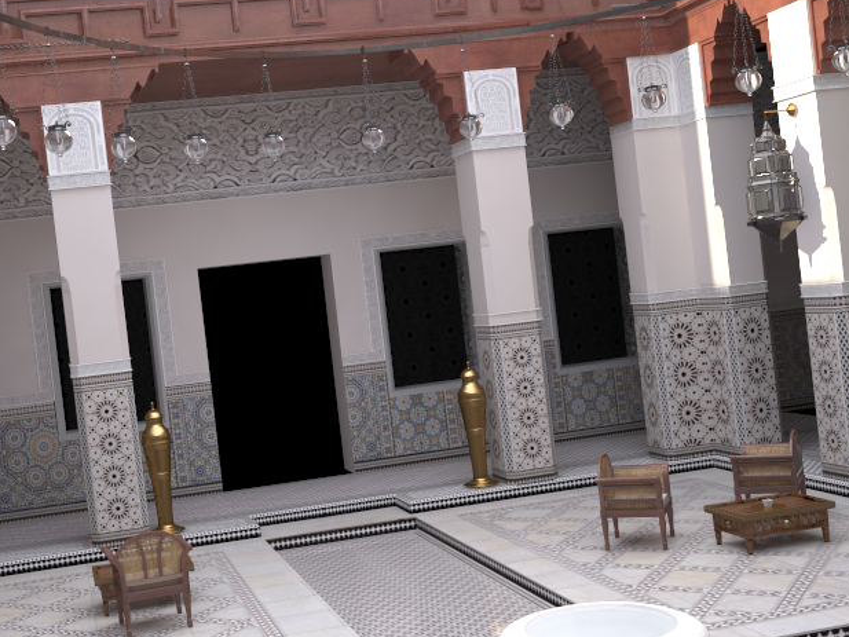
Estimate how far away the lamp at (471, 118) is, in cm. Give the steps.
Edges: (463, 42), (464, 137)
Actual size: about 33.1 cm
Size in the image = sqrt((464 - 463)^2 + (137 - 42)^2) = 95 px
Focal length: about 1220 px
Distance from the camera = focal length * actual size / size in the image = 1220 * 33.1 / 95 = 425.1 cm
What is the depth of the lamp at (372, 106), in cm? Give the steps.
Edges: (365, 47), (364, 146)
Actual size: about 34.6 cm
Size in the image = sqrt((365 - 364)^2 + (146 - 47)^2) = 99 px
Distance from the camera = focal length * actual size / size in the image = 1220 * 34.6 / 99 = 426.4 cm
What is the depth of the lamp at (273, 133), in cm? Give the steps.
Edges: (265, 55), (267, 155)
Actual size: about 33.8 cm
Size in the image = sqrt((267 - 265)^2 + (155 - 55)^2) = 100 px
Distance from the camera = focal length * actual size / size in the image = 1220 * 33.8 / 100 = 412.4 cm
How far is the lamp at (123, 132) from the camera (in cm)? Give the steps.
Edges: (116, 55), (115, 162)
Actual size: about 32.8 cm
Size in the image = sqrt((116 - 115)^2 + (162 - 55)^2) = 107 px
Distance from the camera = focal length * actual size / size in the image = 1220 * 32.8 / 107 = 374.0 cm
